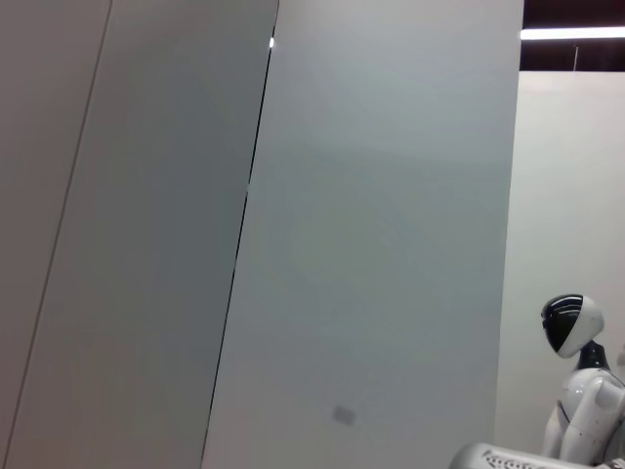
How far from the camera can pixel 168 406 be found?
29.46 inches

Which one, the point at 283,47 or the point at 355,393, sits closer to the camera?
the point at 355,393

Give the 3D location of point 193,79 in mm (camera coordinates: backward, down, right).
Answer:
(-749, -197, -140)

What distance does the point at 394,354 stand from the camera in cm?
84.5

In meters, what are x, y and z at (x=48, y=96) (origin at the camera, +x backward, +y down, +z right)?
(-0.507, -0.119, -0.217)

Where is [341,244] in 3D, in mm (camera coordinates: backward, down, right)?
(-897, 12, 54)

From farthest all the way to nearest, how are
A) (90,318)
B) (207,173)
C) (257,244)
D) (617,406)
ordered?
(617,406) > (257,244) > (207,173) > (90,318)

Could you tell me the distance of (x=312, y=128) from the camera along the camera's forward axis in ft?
3.116

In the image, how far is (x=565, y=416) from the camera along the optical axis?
1.957 meters

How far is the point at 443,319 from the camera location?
0.843 m

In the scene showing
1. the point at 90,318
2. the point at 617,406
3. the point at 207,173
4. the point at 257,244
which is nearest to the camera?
the point at 90,318

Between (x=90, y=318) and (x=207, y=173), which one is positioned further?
(x=207, y=173)

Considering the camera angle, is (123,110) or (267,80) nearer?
(123,110)

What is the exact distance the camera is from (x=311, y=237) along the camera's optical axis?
35.75 inches

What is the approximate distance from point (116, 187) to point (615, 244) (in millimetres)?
2727

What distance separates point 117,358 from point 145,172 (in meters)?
0.202

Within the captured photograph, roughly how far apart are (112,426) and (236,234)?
358 millimetres

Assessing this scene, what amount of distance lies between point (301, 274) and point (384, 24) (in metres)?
0.425

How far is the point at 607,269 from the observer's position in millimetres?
2767

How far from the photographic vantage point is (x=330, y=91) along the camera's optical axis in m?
0.958

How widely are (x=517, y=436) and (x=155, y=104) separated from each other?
249.0 centimetres

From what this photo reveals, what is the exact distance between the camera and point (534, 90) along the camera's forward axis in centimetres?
311.7

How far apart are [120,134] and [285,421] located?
46.9 cm
